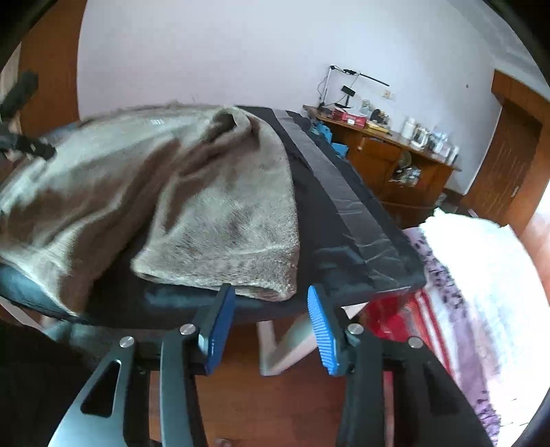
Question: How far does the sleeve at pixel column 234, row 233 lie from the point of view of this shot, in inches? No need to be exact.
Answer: about 6 in

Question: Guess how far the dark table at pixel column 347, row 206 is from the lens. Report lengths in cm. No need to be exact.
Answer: about 25 cm

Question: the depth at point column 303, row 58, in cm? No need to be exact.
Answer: about 123 cm

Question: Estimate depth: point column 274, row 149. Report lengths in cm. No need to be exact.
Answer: about 25 cm

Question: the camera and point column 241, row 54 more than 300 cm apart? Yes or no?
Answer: no

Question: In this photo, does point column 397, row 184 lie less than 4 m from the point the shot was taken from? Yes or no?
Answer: yes

